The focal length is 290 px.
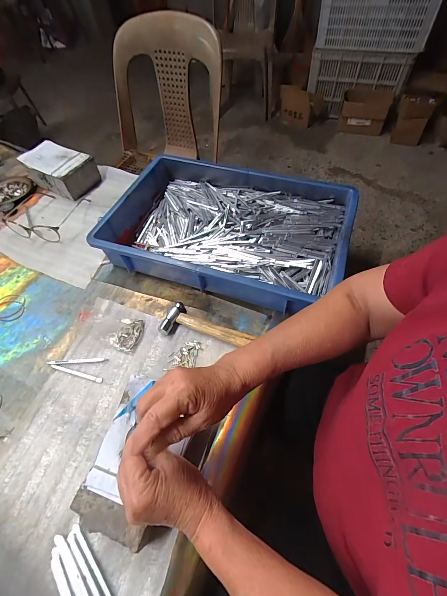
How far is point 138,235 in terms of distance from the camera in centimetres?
59.5

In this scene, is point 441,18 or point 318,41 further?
point 318,41

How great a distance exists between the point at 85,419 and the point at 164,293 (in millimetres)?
231

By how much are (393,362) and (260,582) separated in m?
0.212

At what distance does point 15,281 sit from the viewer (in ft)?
1.803

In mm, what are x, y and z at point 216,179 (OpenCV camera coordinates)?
(-15, -257, 628)

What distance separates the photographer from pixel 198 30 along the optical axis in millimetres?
722

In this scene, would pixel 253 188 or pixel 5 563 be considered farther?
pixel 253 188

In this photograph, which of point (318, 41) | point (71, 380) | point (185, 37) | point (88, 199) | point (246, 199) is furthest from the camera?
point (318, 41)

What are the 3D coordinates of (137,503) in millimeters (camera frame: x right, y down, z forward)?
(-75, 181, 256)

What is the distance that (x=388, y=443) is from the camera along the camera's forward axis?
0.231m

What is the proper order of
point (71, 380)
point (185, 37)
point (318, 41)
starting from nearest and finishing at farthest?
point (71, 380) → point (185, 37) → point (318, 41)

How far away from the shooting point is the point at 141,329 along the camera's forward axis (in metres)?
0.478

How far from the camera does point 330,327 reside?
32.2 cm

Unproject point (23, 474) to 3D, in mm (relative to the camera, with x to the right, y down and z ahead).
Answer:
(-251, 222, 365)

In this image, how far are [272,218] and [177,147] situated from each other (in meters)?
0.654

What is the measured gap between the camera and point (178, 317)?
0.481 metres

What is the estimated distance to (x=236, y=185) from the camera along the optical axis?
2.020 ft

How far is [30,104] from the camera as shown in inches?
63.97

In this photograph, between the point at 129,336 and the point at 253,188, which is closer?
the point at 129,336

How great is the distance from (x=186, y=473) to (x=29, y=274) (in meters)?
0.485

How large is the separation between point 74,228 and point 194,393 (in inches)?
20.88

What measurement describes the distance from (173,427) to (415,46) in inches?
69.37
